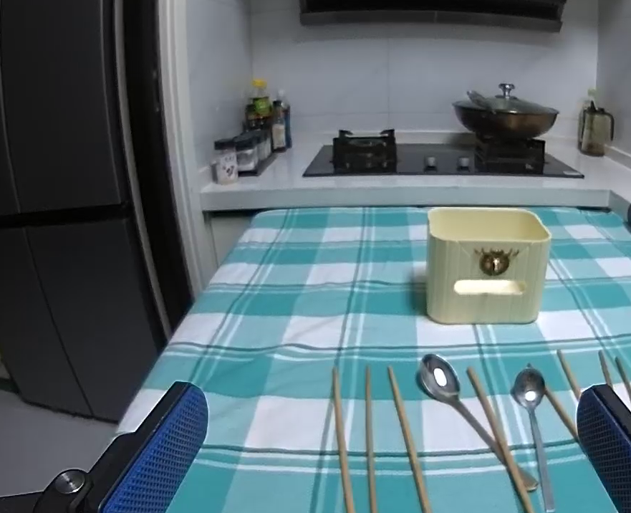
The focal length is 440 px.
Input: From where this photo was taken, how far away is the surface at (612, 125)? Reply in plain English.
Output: The surface at (612, 125) appears at a camera distance of 1.210m.
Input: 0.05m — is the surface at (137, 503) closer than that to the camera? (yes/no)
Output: No
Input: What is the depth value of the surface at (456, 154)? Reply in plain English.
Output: From the lens, the surface at (456, 154) is about 1.267m away.
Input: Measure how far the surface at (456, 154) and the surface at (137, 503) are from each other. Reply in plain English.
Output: In the real scene, the surface at (456, 154) and the surface at (137, 503) are separated by 1.327m, point to point.
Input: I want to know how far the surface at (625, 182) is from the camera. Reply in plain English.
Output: The surface at (625, 182) is at a depth of 0.970m.
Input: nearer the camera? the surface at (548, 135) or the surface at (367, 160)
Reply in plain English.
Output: Of the surface at (548, 135) and the surface at (367, 160), the shallower in depth is the surface at (367, 160).
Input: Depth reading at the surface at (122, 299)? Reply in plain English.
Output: The camera sees the surface at (122, 299) at a depth of 1.166m.
